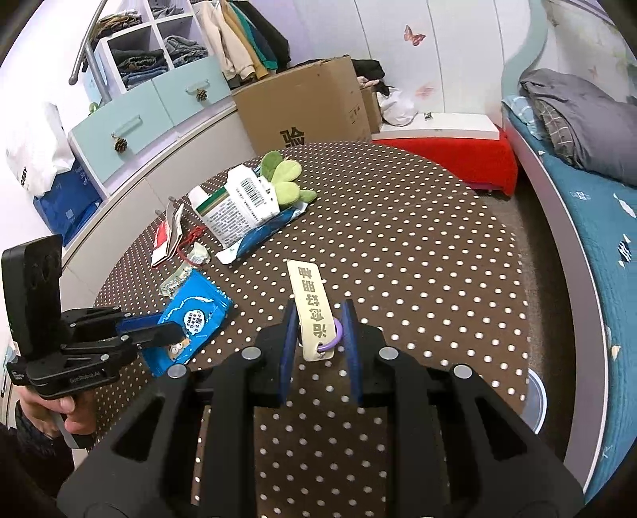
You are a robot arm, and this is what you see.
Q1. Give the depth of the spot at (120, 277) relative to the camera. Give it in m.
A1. 0.306 m

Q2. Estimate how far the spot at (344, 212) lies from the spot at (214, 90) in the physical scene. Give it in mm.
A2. 1063 mm

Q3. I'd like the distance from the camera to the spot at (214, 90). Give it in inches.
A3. 34.9 in

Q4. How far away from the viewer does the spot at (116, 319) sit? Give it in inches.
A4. 6.0 in

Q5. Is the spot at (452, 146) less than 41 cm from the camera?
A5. No

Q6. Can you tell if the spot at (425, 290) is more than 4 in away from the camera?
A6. Yes

